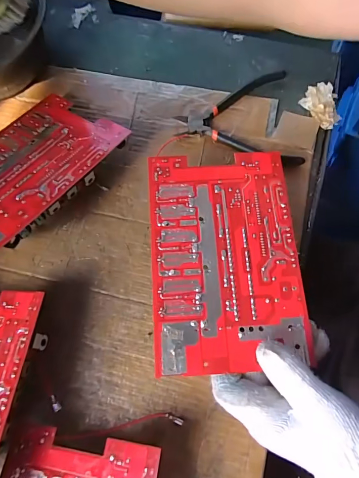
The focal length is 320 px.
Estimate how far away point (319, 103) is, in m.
0.357
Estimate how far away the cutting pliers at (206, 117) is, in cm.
36.8
